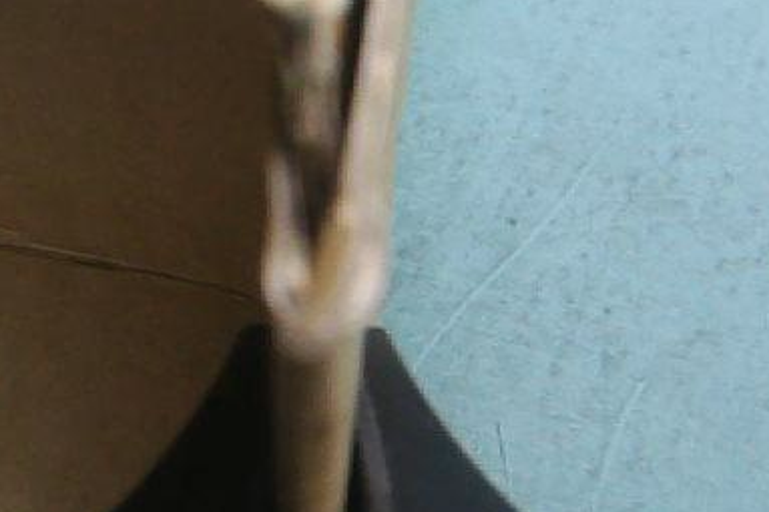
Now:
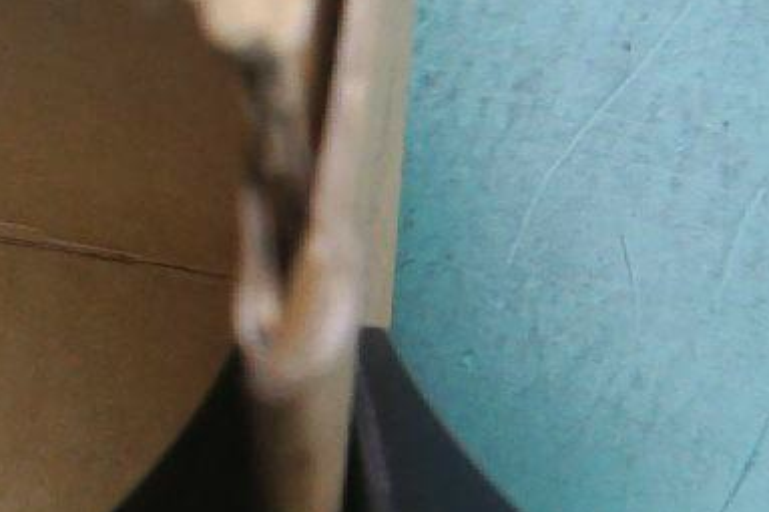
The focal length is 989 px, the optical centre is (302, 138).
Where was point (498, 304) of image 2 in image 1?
hidden
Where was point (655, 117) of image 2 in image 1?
[537, 297]
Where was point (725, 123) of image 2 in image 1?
[607, 310]
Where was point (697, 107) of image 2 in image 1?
[580, 291]
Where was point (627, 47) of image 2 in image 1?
[513, 222]
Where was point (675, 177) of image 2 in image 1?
[555, 363]
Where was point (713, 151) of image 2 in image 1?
[594, 338]
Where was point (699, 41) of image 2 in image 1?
[584, 223]
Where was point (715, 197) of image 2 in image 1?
[595, 388]
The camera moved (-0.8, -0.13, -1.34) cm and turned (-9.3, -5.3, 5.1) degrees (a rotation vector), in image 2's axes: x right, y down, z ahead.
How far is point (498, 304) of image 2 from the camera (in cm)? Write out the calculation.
Same point in image 1: hidden, so can't triangulate
Estimated depth ≈ 25.1 cm
